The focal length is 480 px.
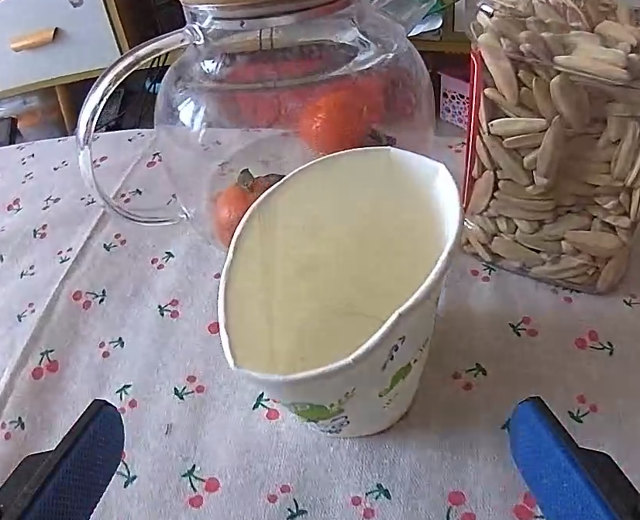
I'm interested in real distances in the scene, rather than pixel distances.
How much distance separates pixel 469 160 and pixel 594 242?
65mm

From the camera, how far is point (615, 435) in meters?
0.150

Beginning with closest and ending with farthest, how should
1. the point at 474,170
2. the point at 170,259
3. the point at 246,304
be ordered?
1. the point at 246,304
2. the point at 474,170
3. the point at 170,259

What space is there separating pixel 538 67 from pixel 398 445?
0.465 feet

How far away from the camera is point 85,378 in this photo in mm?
195

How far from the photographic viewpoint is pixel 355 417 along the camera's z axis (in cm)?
14.3

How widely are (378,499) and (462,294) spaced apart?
0.315ft

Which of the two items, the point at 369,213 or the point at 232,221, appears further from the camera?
the point at 232,221

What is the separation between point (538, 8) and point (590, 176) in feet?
0.231

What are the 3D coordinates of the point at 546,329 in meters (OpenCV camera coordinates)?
(0.097, 0.029, 0.186)

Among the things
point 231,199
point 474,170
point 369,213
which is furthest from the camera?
point 231,199

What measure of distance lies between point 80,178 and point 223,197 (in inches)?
5.80

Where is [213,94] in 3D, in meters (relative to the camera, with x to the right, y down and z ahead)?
(-0.044, -0.069, 0.188)

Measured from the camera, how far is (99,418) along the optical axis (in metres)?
0.095

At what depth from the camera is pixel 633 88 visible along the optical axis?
0.129 m

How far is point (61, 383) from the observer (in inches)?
7.57

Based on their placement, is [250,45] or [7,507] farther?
[250,45]

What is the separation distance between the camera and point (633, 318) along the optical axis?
0.182m

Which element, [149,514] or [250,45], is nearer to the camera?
[149,514]

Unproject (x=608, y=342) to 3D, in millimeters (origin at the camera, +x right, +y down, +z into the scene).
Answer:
(124, 35, 177)

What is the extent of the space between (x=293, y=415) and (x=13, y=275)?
18.8 cm

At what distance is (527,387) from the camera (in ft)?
0.561

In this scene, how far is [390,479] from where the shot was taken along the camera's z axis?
0.507 ft
